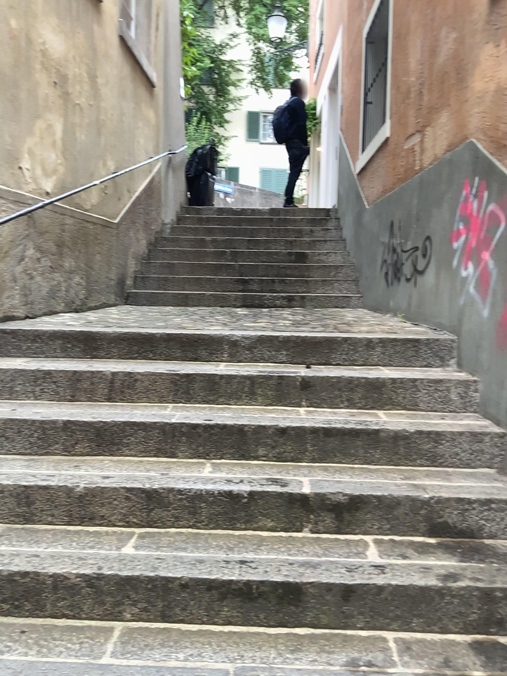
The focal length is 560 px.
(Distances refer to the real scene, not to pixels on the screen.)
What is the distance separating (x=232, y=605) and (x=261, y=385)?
3.50ft

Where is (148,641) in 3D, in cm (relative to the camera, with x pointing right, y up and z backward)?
(-30, -90, -163)

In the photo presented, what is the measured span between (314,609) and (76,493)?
934mm

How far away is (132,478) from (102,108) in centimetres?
367

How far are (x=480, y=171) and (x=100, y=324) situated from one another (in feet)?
6.96

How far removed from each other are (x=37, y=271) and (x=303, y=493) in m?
2.37

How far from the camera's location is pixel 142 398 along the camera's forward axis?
2568 millimetres

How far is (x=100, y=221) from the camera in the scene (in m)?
4.62

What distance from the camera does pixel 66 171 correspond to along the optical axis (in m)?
4.00

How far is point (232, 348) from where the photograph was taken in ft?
9.47

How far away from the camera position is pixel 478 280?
2750mm

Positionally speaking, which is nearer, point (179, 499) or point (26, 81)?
point (179, 499)

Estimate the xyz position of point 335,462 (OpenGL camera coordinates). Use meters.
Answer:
(0.33, -0.52, -2.24)

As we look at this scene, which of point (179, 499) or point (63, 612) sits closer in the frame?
point (63, 612)

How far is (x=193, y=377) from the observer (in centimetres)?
263

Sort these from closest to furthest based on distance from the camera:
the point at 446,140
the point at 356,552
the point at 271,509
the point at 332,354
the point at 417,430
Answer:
the point at 356,552 → the point at 271,509 → the point at 417,430 → the point at 332,354 → the point at 446,140

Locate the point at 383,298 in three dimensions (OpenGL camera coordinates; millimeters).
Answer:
(993, 245, -4270)

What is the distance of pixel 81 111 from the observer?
4.27 meters

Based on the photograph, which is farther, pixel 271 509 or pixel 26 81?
pixel 26 81

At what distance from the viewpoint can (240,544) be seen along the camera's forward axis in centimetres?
191

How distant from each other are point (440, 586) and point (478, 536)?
33 cm

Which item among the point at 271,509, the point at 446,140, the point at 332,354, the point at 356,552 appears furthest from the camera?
the point at 446,140

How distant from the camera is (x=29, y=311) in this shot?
11.4 feet
